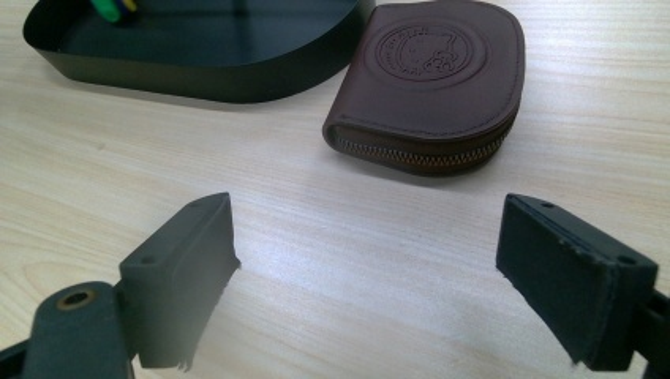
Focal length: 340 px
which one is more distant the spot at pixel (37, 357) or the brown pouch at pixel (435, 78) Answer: The brown pouch at pixel (435, 78) is the farther one.
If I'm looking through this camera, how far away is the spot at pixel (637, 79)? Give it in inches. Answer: Roughly 6.8 inches.
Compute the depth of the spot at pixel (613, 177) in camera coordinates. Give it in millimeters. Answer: It's roughly 148 millimeters from the lens.
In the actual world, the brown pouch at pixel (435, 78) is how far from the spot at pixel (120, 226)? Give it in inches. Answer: It's about 7.1 inches.
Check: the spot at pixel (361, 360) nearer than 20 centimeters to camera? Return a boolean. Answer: true
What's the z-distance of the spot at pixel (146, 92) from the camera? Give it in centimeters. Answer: The camera is 24.6 centimeters from the spot at pixel (146, 92).
